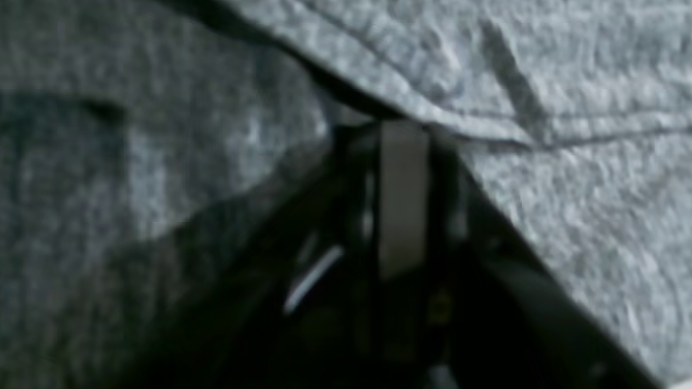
Input: Estimate how far from the lens the point at (153,212) is. Roughly is fine.
Output: 10 centimetres
Input: camera to the point at (156,10) distance pls
Roughly is fine.
Output: 11 centimetres
Input: Is the point at (211,260) nearer to the point the photo was taken from than the point at (660,88)?
Output: yes
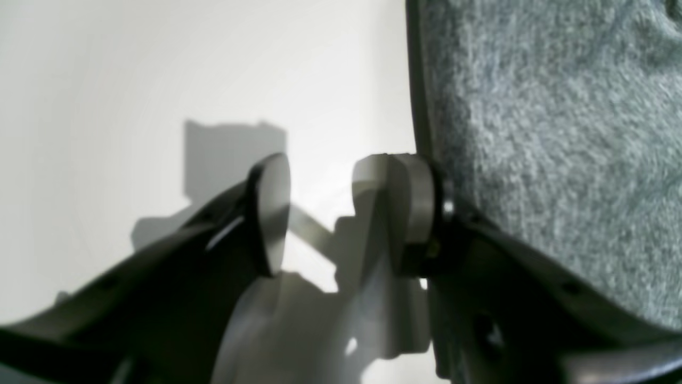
Input: Estimate how far from the lens the point at (423,307) is. Roughly is fine.
Output: 13 centimetres
Input: camera to the point at (41,286) distance pls
Roughly is fine.
Output: 11 centimetres
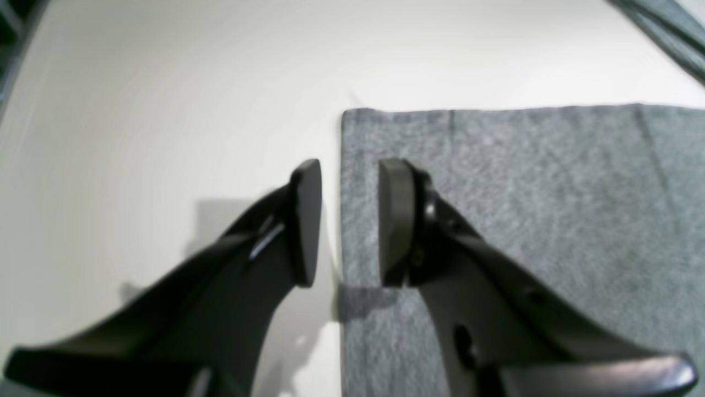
Input: Estimate how far from the lens the point at (548,275) is. Roughly is fine.
Output: 22 centimetres
Input: camera to the point at (365,208) distance pls
Roughly is fine.
Output: 24 centimetres
